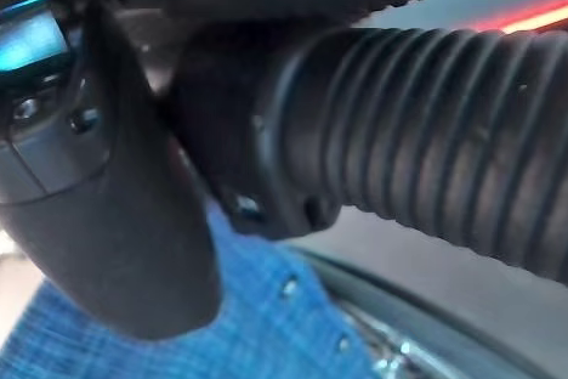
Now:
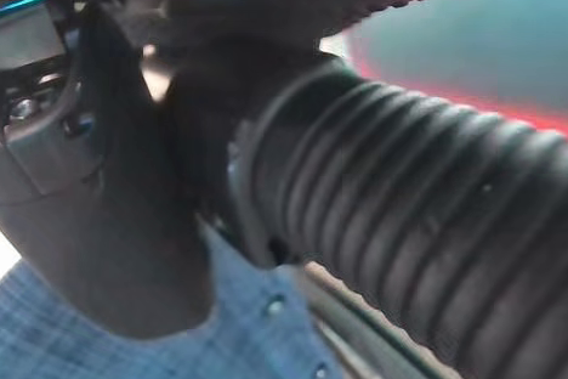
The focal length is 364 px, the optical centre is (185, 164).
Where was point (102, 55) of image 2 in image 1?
on the gripper
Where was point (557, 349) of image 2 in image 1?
out of view
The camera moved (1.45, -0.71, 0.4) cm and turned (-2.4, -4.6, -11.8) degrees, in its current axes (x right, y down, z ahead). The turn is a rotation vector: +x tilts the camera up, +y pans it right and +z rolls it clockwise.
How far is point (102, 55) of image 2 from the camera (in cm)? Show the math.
Match in image 1: it moves with the camera, so can't triangulate
Estimated depth: about 6.3 cm
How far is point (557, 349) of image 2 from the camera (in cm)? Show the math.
Match in image 1: out of view, so can't triangulate
Estimated depth: about 3.9 cm
